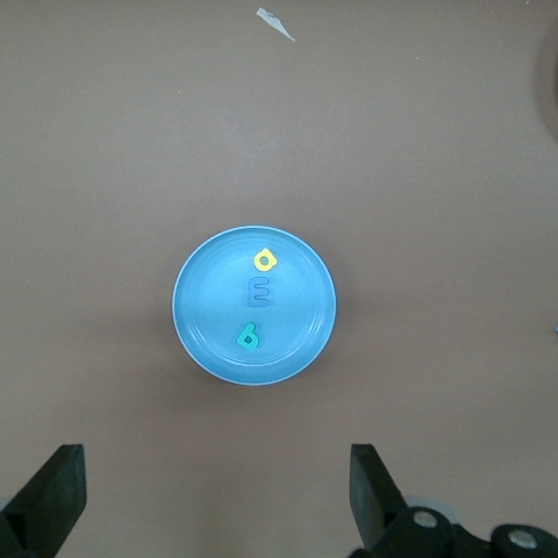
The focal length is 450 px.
Planning a pinch grasp on the blue plate: how wide is it?
about 19.6 centimetres

Depth estimate for the blue plate, please.
about 56.1 centimetres

